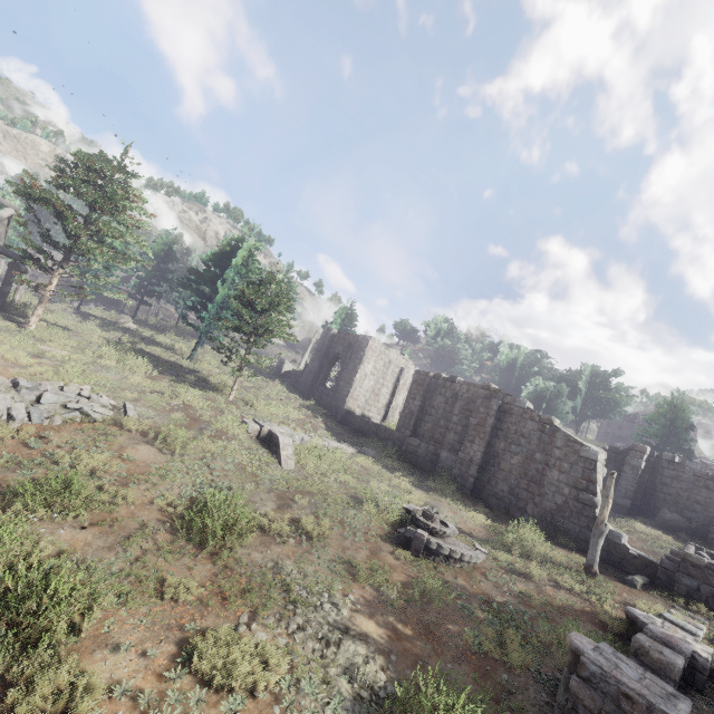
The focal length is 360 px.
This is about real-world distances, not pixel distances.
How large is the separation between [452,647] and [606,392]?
56.8 m

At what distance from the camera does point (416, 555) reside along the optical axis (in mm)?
11000

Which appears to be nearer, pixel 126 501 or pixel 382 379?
pixel 126 501

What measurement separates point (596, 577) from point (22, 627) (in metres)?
15.1

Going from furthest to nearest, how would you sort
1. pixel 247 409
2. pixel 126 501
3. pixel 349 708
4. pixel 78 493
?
pixel 247 409, pixel 126 501, pixel 78 493, pixel 349 708

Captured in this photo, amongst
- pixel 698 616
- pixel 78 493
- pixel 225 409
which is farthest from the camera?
pixel 225 409

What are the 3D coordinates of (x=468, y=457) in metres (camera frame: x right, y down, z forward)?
(5.95, 5.41, 19.12)

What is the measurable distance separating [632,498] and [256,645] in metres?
23.1

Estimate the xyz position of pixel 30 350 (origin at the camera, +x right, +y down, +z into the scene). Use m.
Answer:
(-14.13, -0.27, 15.45)

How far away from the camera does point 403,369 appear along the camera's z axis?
30609 millimetres

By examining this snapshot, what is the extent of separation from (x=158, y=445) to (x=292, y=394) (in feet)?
53.5

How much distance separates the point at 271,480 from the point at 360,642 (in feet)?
23.0

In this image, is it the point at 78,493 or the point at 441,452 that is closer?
the point at 78,493

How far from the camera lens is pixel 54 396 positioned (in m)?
11.5

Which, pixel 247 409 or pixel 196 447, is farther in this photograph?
pixel 247 409

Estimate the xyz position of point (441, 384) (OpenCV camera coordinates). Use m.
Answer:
(5.31, 1.72, 22.50)

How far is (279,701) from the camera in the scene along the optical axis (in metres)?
5.49

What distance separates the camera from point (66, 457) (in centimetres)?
905

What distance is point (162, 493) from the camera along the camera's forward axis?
9469mm

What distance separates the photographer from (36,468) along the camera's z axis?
855 centimetres

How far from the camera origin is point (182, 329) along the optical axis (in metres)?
44.9

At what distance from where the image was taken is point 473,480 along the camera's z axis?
1855 cm

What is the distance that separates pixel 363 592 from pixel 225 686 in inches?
155
